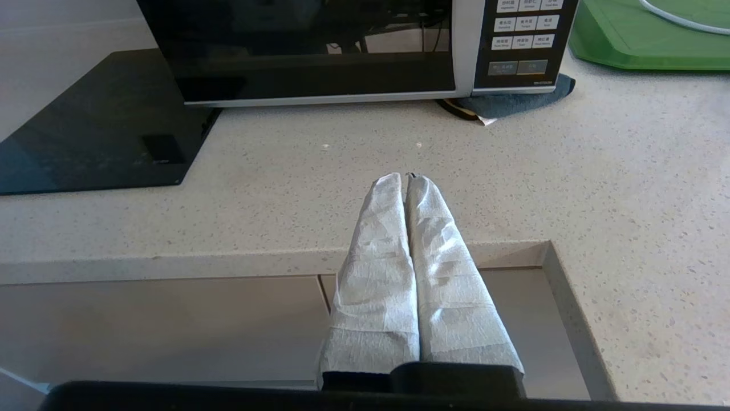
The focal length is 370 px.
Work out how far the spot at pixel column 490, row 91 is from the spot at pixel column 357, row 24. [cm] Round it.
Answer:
Around 18 centimetres
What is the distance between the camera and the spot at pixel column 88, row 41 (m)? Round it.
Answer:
Around 0.69 metres
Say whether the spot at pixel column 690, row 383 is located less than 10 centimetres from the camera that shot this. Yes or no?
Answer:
No
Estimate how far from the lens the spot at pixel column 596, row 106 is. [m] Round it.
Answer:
Around 0.45 metres
